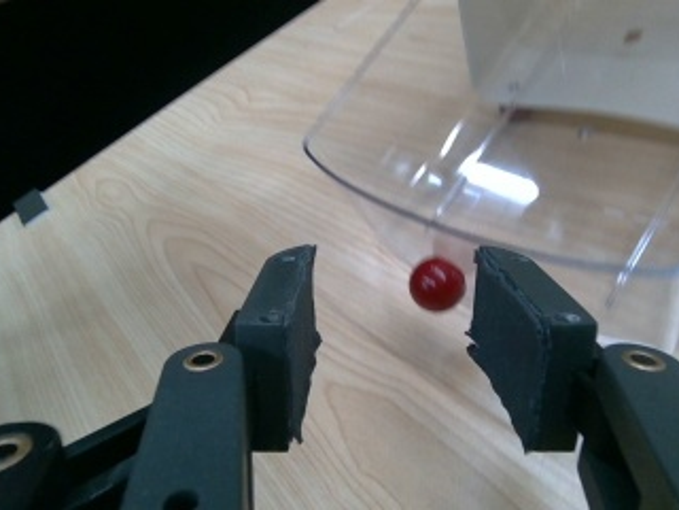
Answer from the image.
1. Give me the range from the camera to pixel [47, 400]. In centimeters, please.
21.3 cm.
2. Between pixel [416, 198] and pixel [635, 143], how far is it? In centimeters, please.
9.5 cm.
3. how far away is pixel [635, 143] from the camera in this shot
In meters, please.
0.190 m.
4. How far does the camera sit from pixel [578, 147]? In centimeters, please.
20.0 cm.
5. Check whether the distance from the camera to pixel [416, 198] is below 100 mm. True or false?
False.
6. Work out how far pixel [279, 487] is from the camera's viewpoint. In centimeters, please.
14.8 cm.
